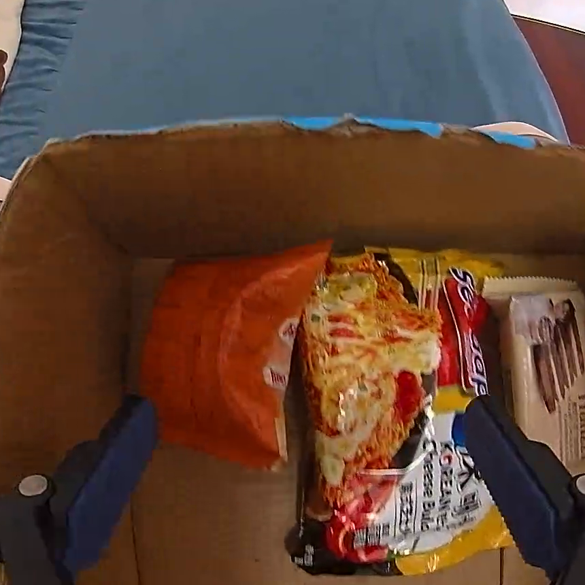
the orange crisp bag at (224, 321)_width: 2 in
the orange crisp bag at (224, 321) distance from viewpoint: 6 in
